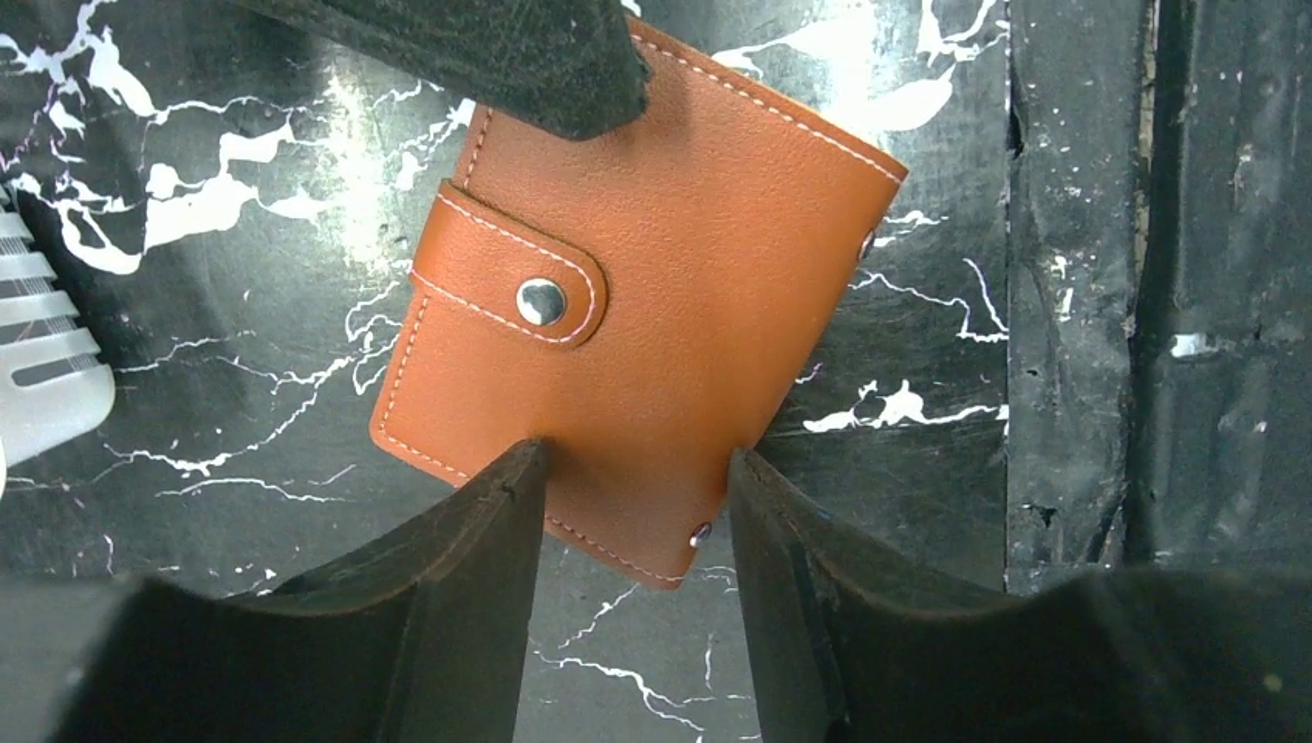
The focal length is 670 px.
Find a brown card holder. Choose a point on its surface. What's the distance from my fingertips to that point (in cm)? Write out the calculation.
Where the fingertips would meet: at (633, 457), depth ≈ 14.9 cm
Brown card holder: at (635, 259), depth ≈ 12.9 cm
Forward = object depth − fingertip depth = 12.9 − 14.9 = -2.0 cm
Right of the fingertips ≈ 0.1 cm
Down from the fingertips ≈ -4.1 cm
Distance = √(forward² + right² + down²) = √((-2.0)² + 0.1² + (-4.1)²) = 4.6 cm
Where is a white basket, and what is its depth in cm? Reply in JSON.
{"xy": [56, 386], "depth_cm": 14.5}
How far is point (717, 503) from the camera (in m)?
0.149
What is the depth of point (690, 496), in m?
0.146
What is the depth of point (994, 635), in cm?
4.2
